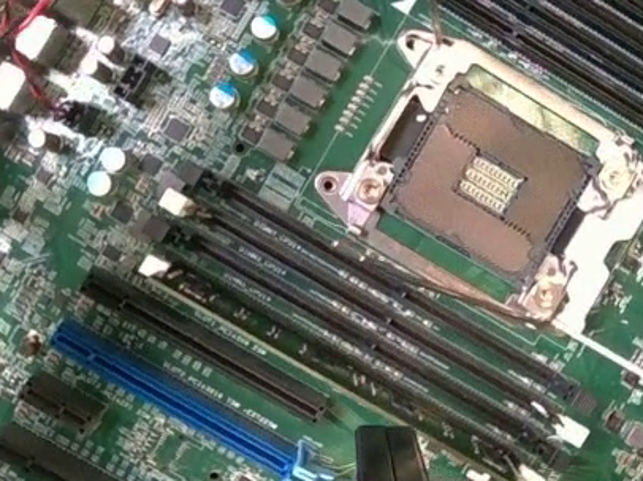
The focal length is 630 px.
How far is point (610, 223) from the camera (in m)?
0.208
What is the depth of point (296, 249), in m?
0.213
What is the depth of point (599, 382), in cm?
21.9
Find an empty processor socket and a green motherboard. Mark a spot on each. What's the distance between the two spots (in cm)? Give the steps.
Empty processor socket: at (491, 179), depth ≈ 21.6 cm
Green motherboard: at (232, 125), depth ≈ 21.2 cm
Difference across the image ≈ 9.1 cm
Depth difference = 21.6 - 21.2 = 0.4 cm
Distance = sqrt(difference across the image^2 + depth difference^2) = sqrt(9.1^2 + 0.4^2) = 9.1 cm
